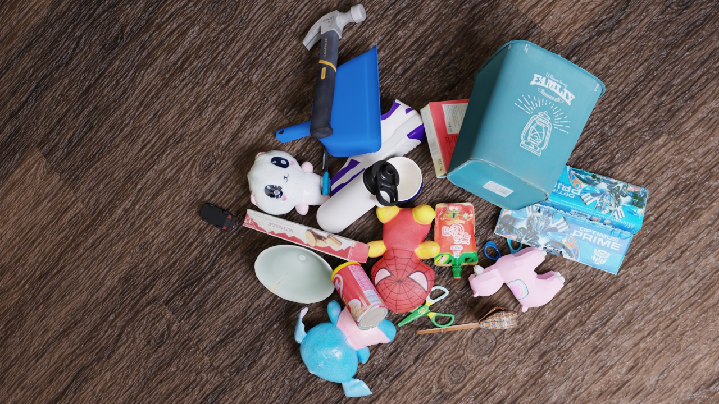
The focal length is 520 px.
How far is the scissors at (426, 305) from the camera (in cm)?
104.9
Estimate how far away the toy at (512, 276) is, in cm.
98.2
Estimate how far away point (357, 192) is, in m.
0.958
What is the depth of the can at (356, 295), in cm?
99.8
